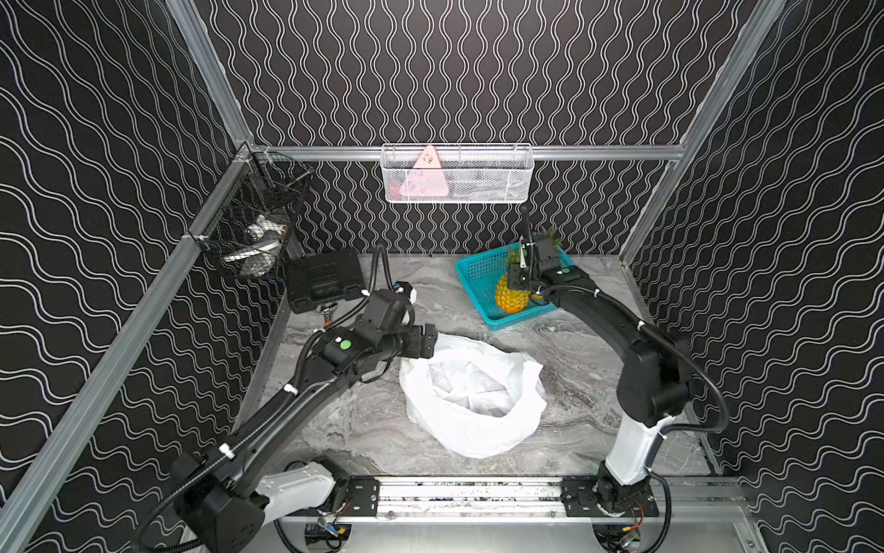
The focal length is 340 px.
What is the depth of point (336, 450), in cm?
82.9
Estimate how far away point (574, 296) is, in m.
0.628
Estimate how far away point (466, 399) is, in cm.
88.2
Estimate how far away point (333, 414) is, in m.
0.871
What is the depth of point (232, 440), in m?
0.422
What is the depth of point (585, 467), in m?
0.806
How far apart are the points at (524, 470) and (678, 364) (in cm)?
45.3
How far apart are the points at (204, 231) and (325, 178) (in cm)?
41.2
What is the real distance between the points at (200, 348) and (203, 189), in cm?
36.0
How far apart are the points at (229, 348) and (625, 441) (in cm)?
91.5
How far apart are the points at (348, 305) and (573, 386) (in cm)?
71.2
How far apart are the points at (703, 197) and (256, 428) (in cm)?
110.5
